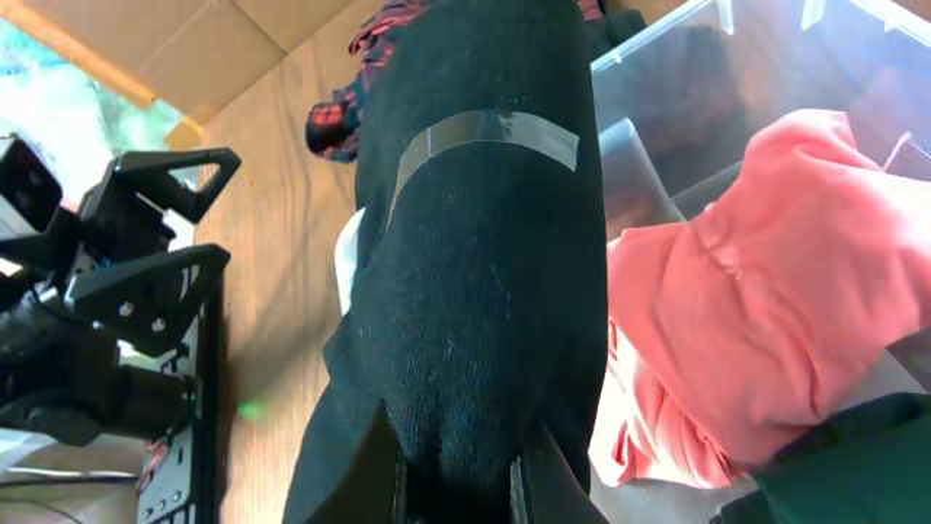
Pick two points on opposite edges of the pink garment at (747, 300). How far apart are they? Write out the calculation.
Actual size ≈ 11.7 cm
Edge pixels: (689, 220), (830, 413)
Apparent size = √((830 - 689)² + (413 - 220)²) = 239 px
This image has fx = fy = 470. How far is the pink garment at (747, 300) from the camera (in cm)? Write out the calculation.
Distance = focal length × actual size / apparent size = 470 × 11.7 / 239 = 23.0 cm
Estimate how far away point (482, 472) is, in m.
0.064
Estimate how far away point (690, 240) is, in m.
0.267
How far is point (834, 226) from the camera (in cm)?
20.4
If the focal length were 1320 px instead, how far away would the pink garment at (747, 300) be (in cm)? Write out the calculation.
Distance = focal length × actual size / apparent size = 1320 × 11.7 / 239 = 64.6 cm
